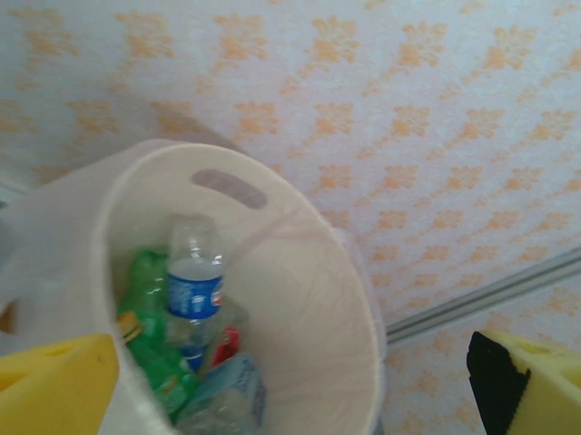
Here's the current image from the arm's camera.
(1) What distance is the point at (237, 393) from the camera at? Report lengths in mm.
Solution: 287 mm
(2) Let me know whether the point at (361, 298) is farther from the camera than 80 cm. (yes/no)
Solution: No
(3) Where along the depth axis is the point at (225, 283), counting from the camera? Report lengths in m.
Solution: 0.453 m
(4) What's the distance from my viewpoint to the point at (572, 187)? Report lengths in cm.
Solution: 53.8 cm
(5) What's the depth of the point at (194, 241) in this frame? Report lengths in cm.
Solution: 37.1 cm
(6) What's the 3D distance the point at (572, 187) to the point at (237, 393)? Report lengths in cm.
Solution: 57.0 cm
